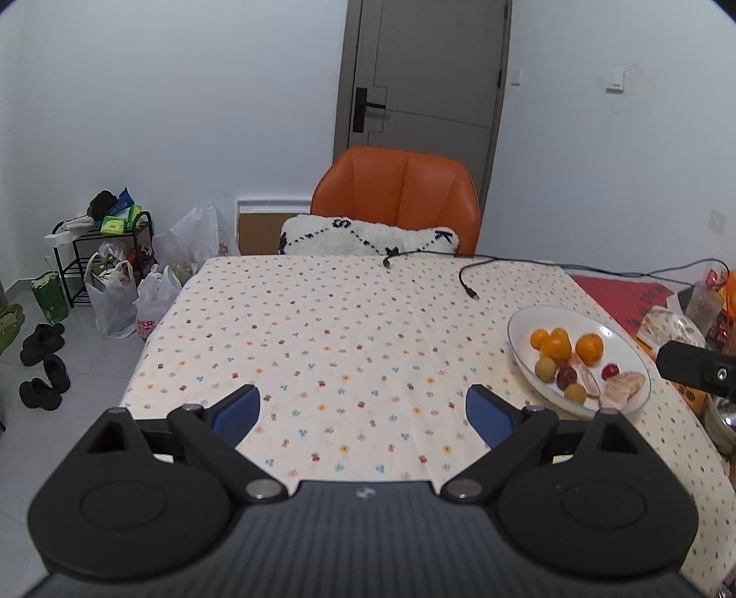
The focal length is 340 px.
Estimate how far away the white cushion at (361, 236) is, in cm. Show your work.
True size ≈ 46.9 cm
Endpoints: (281, 234), (459, 240)
Apparent size = sqrt((459 - 281)^2 + (240 - 234)^2) = 178 px
Distance from the camera = focal length * true size / apparent size = 340 * 46.9 / 178 = 89.6 cm
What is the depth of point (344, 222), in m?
0.882
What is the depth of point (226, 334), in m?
0.376
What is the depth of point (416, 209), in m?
0.946
